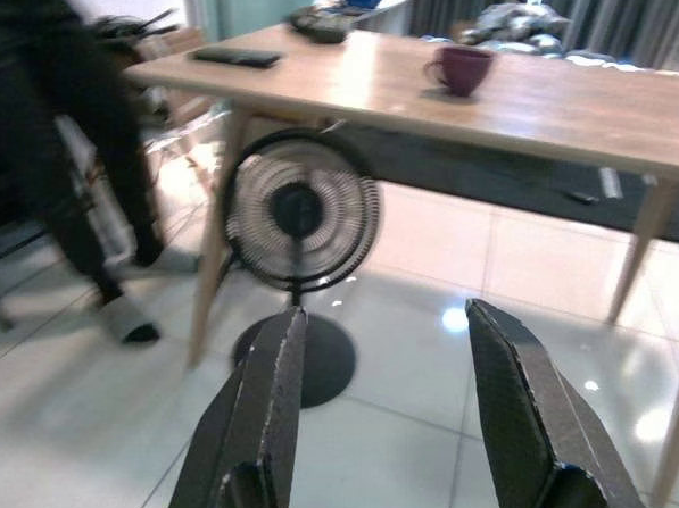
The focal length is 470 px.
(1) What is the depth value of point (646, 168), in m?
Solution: 0.655
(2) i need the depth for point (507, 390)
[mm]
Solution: 81
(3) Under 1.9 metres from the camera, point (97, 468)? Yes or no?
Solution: Yes
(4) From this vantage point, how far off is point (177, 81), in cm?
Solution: 80.5
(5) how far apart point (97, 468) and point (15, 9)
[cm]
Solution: 87.6
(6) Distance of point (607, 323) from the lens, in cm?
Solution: 132.7
